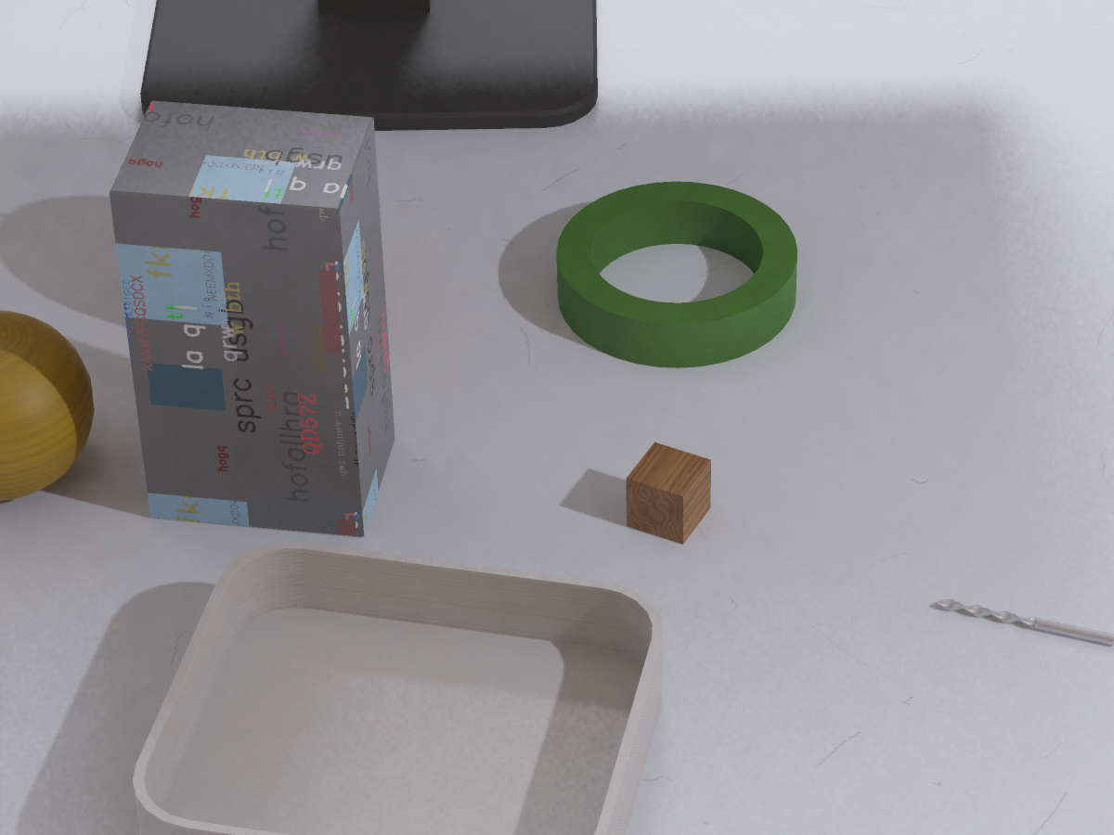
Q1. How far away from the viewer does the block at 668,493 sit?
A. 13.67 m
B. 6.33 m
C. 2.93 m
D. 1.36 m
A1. D

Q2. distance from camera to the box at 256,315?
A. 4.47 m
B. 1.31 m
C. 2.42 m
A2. B

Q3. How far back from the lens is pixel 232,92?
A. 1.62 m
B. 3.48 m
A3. A

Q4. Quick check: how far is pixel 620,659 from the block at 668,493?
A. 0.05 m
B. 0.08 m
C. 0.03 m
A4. B

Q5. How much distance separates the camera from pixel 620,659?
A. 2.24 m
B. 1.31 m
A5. B

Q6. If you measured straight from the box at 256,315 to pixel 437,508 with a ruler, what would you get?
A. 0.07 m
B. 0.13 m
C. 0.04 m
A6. B

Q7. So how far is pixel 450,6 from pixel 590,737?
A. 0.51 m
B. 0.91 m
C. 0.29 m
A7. A

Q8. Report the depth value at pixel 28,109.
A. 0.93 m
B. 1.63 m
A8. B

